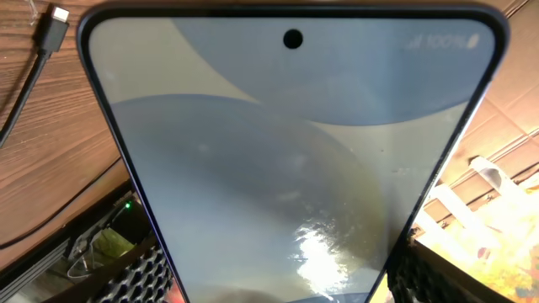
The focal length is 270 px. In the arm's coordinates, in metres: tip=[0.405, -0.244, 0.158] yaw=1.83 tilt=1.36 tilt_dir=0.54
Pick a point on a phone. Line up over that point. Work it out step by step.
Phone: pixel (289, 109)
Spot straight below the gripper: (267, 248)
Gap right in the picture ≈ 0.040 m
Gap up in the picture ≈ 0.029 m
Picture right, in the arm's axes = (cos(yaw), sin(yaw)) = (cos(1.83), sin(1.83)) = (-0.256, 0.967)
Picture up, in the arm's axes = (-sin(yaw), cos(yaw)) = (-0.967, -0.256)
Move = gap right × picture right + gap up × picture up = 0.040 × (-0.256, 0.967) + 0.029 × (-0.967, -0.256) = (-0.038, 0.031) m
New position = tip + move = (0.405, -0.244) + (-0.038, 0.031) = (0.367, -0.213) m
Distance to move = √((-0.038)² + 0.031²) = 0.049 m
Lined up to begin with (within 0.02 m)? 0.049 ≥ 0.02, so no
